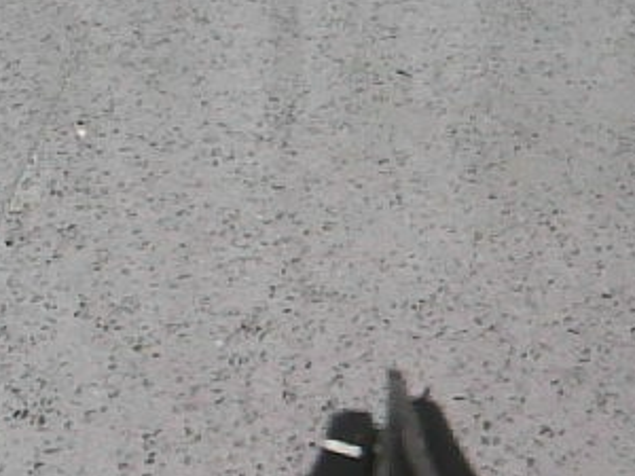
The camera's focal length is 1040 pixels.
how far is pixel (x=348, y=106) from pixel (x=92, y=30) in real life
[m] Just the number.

0.111

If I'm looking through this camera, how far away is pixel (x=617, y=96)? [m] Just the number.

0.374

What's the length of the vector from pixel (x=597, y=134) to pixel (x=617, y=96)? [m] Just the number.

0.025

